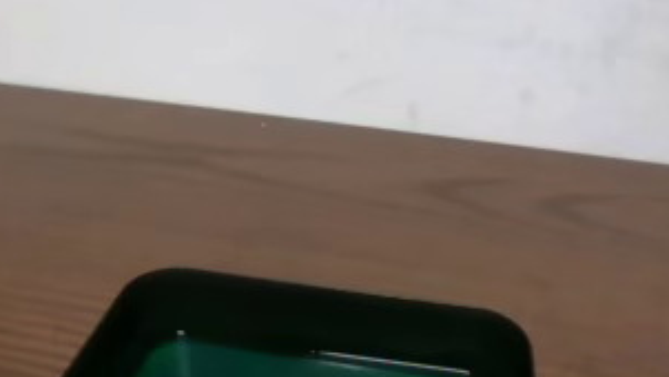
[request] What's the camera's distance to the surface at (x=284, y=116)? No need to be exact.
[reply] 25in
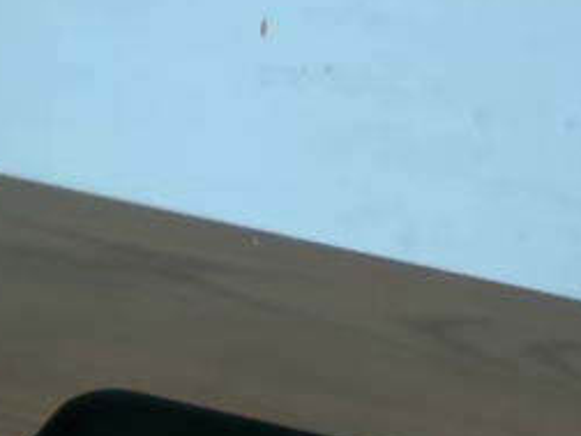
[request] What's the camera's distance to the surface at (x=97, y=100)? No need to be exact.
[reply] 25in
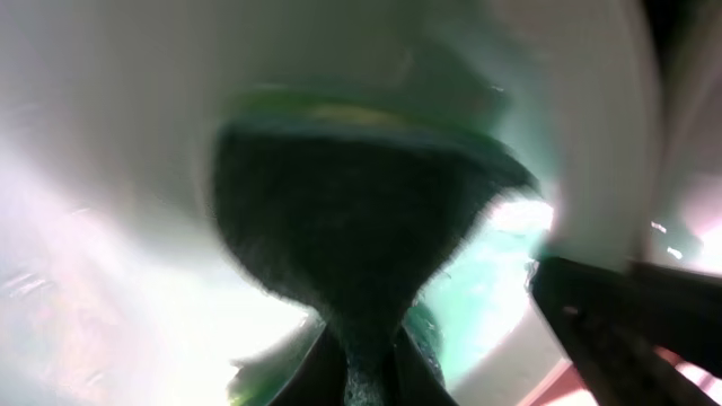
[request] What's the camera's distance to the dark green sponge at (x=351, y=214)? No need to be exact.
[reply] 3in
